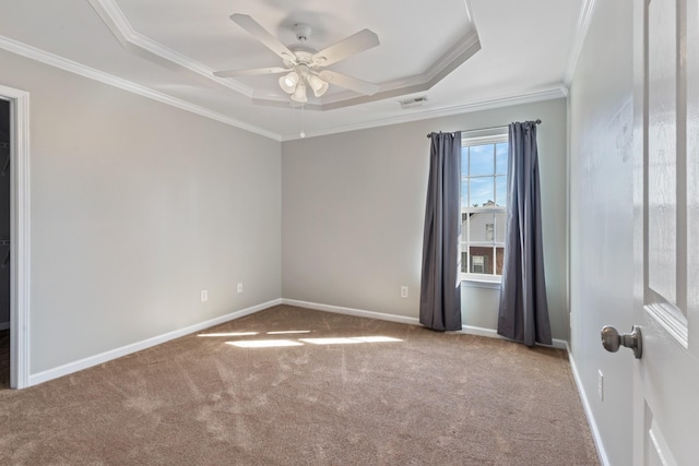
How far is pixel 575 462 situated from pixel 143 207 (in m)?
3.58

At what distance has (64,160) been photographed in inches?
103

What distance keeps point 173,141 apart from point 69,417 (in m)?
2.41

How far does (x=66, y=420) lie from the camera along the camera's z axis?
203 centimetres

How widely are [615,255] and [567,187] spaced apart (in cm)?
192

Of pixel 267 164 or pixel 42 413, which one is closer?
pixel 42 413

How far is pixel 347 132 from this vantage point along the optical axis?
14.1 ft

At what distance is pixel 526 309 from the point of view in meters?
3.16

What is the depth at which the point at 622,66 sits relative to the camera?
4.44 feet

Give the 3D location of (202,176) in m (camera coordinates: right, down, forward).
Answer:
(-1.57, -0.61, 3.72)

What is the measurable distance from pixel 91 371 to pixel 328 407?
193 centimetres

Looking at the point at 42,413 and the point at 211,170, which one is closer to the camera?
the point at 42,413

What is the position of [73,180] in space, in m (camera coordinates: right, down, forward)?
(-2.12, -0.40, 2.67)

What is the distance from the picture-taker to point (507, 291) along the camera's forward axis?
330 cm

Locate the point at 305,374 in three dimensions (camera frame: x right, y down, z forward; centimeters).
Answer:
(-34, 108, 265)

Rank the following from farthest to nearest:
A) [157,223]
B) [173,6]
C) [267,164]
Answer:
[267,164]
[157,223]
[173,6]

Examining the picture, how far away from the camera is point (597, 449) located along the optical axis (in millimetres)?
1758

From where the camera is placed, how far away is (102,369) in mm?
2729

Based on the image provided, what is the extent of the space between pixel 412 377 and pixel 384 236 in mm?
1809

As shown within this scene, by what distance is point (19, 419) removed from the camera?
203 centimetres

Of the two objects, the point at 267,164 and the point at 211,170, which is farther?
the point at 267,164

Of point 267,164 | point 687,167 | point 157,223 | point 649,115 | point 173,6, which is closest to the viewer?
point 687,167

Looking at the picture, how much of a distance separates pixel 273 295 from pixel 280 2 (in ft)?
11.6
